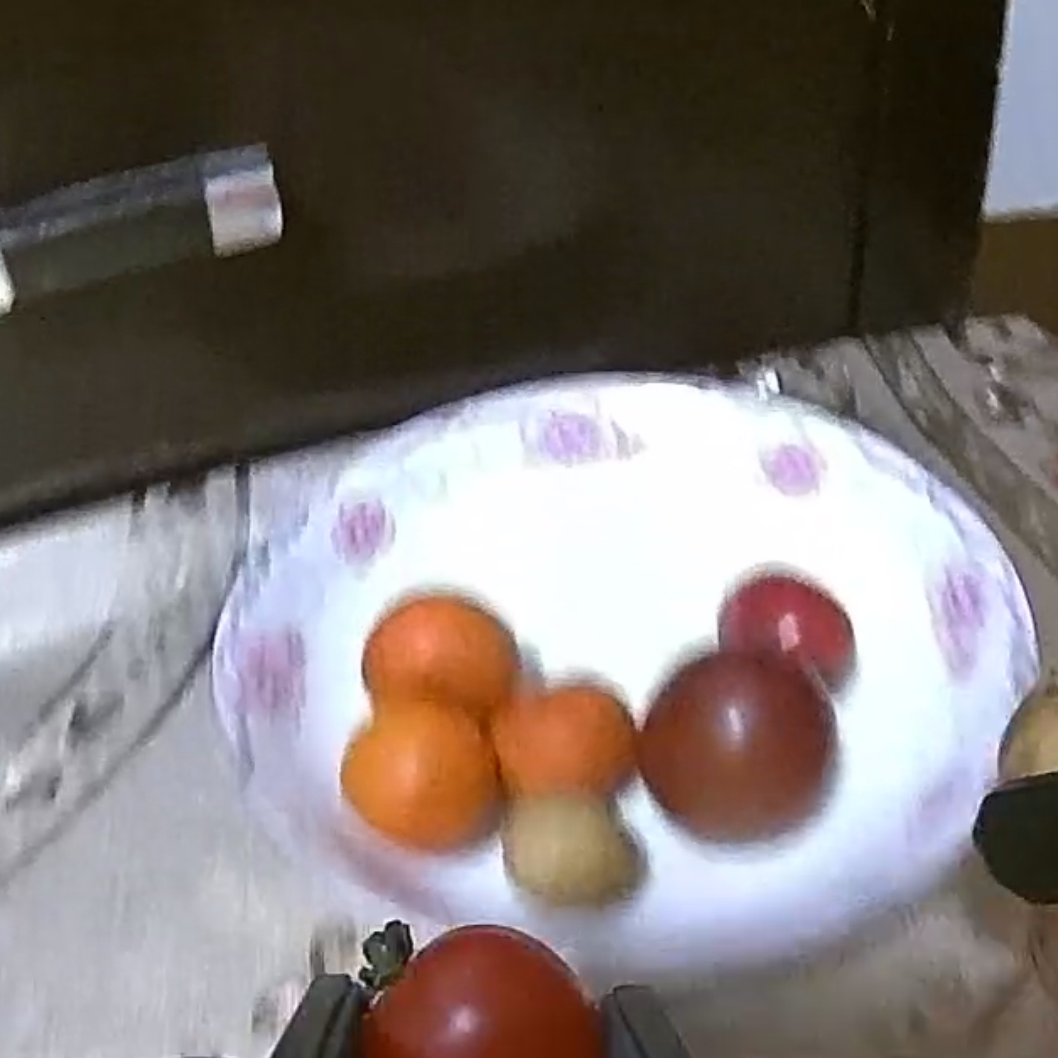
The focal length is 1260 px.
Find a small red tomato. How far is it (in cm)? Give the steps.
Pixel: (775, 609)
Edges: (726, 599), (854, 647)
Size in the image = √((854 − 726)² + (647 − 599)²) = 137 px
True size ≈ 3.0 cm
Depth = focal length × true size / size in the image = 1260 × 3.0 / 137 = 27.6 cm
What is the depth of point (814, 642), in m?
0.26
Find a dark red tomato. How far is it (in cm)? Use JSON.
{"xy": [485, 1036], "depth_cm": 13.6}
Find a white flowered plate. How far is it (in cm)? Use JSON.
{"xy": [606, 512], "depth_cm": 32.4}
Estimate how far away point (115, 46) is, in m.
0.27
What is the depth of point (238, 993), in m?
0.25
